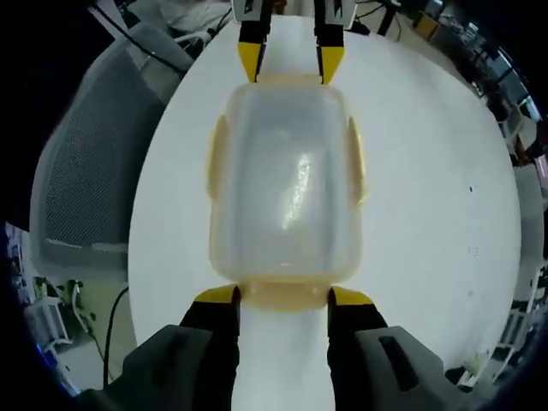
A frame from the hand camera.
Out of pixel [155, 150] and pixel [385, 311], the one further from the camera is pixel [155, 150].
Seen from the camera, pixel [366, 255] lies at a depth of 190 mm.
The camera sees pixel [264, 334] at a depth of 174 mm.
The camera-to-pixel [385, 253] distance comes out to 190 mm.
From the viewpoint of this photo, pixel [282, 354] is 169 mm away.
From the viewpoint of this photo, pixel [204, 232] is 195 mm away.
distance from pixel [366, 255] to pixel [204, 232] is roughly 189 mm
